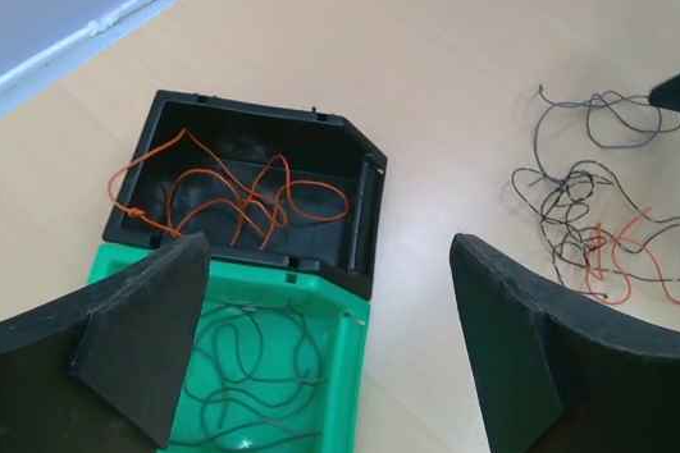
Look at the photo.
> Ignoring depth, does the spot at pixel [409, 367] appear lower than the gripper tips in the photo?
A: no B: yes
B: yes
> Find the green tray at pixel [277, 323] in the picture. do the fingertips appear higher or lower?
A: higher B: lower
A: higher
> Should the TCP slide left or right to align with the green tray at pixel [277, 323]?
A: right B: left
B: left
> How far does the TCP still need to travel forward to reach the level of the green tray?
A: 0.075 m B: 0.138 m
A: 0.075 m
